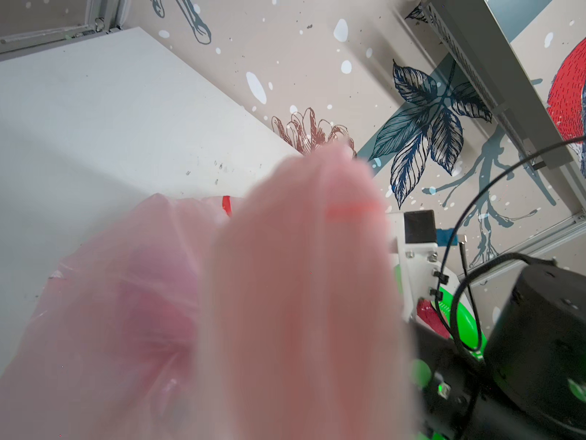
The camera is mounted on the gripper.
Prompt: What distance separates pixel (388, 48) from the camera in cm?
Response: around 48.4 cm

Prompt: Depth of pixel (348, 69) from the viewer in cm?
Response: around 51.3 cm

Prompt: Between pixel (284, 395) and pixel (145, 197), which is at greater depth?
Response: pixel (145, 197)

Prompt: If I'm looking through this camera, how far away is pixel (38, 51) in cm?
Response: around 32.1 cm

